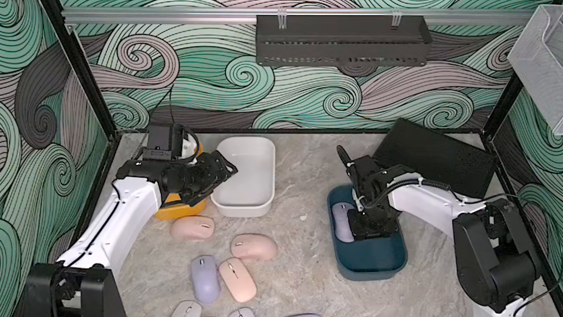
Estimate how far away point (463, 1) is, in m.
0.961
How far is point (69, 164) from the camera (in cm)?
105.1
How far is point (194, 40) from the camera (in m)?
1.054
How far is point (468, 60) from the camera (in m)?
1.092
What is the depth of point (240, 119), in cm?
124.7
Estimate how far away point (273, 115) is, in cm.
123.5
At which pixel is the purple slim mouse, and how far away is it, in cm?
(206, 279), 90.9 cm
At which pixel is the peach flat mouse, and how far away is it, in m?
(233, 273), 0.915 m
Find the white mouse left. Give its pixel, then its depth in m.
(186, 315), 0.852 m
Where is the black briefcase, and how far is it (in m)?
(438, 152), 1.126 m
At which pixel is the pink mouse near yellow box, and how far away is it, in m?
(184, 227), 1.001 m
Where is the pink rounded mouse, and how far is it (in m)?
(252, 247), 0.952 m
